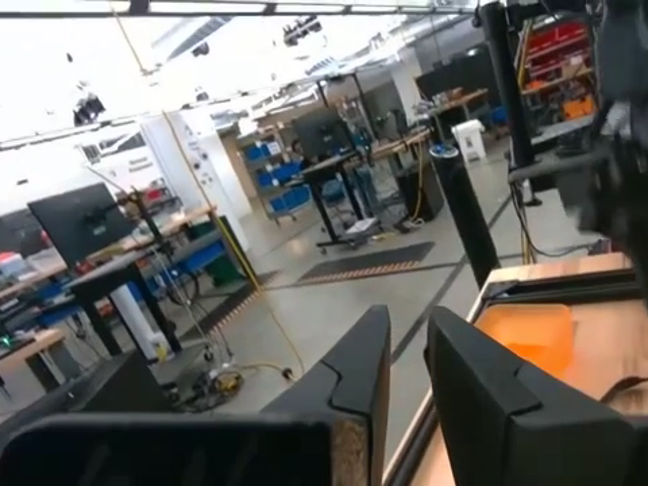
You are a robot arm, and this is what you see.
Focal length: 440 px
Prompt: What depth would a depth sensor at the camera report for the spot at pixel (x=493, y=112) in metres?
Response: 5.55 m

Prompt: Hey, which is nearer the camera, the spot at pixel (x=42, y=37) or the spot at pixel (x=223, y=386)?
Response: the spot at pixel (x=223, y=386)

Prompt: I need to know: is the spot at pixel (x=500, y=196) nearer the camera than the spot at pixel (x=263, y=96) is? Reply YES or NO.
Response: YES

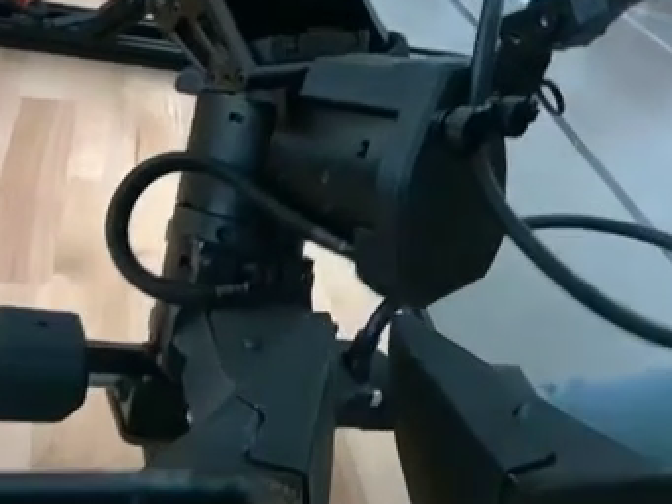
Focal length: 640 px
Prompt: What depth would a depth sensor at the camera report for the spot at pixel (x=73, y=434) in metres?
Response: 0.31 m

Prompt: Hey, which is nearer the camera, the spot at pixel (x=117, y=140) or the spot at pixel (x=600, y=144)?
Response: the spot at pixel (x=117, y=140)

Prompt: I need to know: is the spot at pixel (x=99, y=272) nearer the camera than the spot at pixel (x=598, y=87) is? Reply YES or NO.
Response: YES

